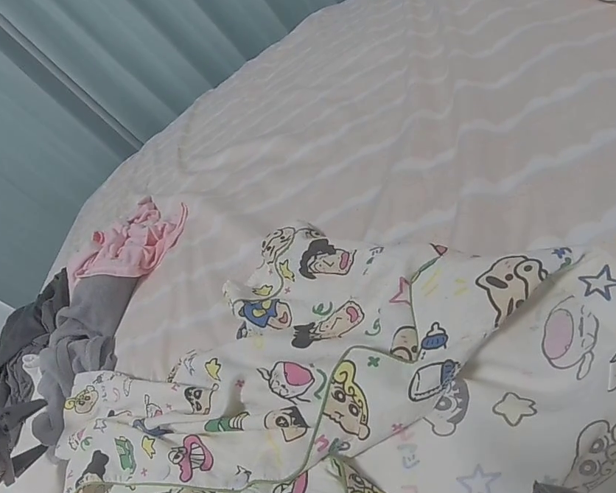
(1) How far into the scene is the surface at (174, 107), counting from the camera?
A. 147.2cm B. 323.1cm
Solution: A.
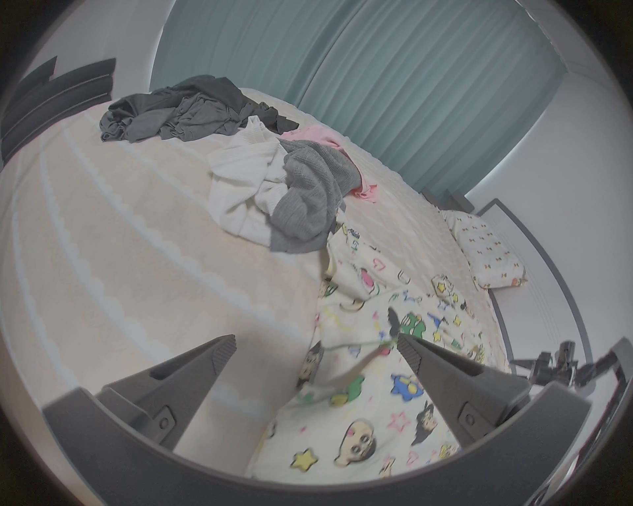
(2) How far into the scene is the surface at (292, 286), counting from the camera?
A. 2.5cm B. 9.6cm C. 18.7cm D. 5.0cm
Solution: C.
